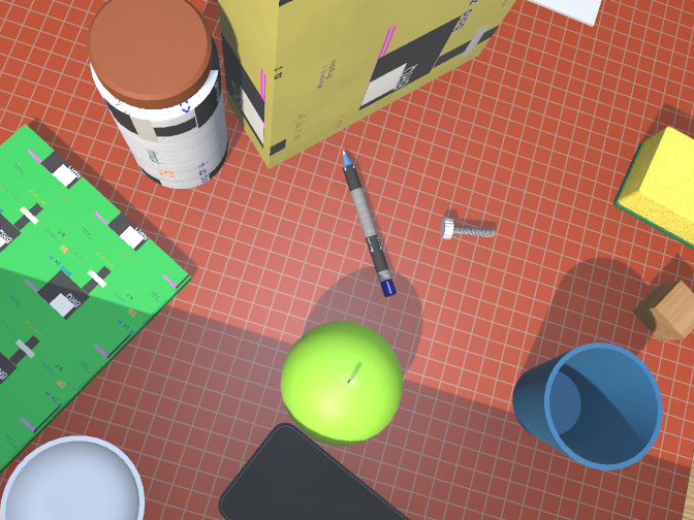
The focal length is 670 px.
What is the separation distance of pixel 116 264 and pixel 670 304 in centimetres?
36.6

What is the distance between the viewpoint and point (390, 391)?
0.385 metres

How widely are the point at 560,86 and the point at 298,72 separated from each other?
251 millimetres

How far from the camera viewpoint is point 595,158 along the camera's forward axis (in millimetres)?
496

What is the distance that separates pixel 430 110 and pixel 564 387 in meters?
0.215

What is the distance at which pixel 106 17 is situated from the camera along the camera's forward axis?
315mm

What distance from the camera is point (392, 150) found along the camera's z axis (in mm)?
476

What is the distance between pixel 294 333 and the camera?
1.455 ft

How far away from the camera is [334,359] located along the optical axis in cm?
37.7

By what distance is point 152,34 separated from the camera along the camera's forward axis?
12.45 inches

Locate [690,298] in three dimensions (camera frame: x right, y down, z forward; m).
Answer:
(0.231, 0.026, 0.455)

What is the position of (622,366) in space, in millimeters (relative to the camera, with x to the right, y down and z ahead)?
(165, 64, 405)

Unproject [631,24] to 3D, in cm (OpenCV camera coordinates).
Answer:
(22.0, -18.2, 52.1)

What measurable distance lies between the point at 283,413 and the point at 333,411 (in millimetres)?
70

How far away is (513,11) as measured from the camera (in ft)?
1.672

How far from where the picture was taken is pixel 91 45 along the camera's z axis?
31.1 cm

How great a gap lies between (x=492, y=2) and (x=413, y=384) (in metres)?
0.246
